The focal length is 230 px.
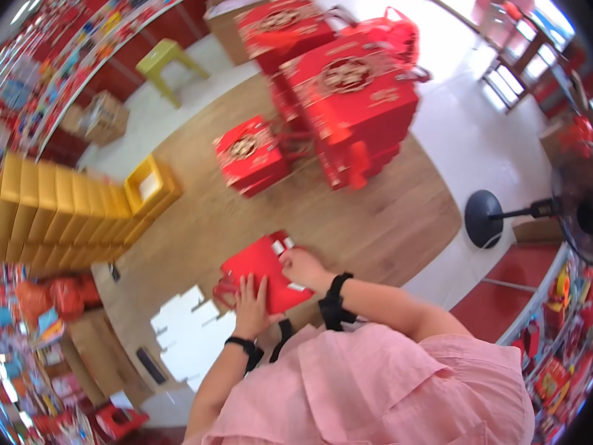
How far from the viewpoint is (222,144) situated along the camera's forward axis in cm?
50.4

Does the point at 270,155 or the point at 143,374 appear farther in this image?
the point at 143,374

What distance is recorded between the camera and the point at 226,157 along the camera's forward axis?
1.632 ft

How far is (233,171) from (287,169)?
16.1 cm

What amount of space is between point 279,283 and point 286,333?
0.138 metres

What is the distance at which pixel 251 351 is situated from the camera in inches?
17.27

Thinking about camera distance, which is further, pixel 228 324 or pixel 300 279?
pixel 228 324

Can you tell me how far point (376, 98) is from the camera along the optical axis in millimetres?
227

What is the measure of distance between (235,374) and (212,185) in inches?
19.97

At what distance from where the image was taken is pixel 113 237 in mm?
532

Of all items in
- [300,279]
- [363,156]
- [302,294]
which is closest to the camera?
[363,156]

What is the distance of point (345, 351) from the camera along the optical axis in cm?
24.8

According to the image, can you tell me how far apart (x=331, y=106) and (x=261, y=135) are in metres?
0.279

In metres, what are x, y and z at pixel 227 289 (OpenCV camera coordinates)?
(-0.185, 0.181, 0.584)

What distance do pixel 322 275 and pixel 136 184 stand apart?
631 mm

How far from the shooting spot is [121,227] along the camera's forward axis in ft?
1.721

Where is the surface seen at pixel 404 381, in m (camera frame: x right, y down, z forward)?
(0.107, 0.150, 0.161)

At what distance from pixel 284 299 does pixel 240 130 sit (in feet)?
1.394

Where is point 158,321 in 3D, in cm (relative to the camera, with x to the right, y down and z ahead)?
(-44.7, 32.3, 59.5)

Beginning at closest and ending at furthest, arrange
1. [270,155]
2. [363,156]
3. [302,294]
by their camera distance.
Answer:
[363,156]
[270,155]
[302,294]

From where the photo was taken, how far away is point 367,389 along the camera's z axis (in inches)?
6.94

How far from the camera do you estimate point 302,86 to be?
25.2 cm
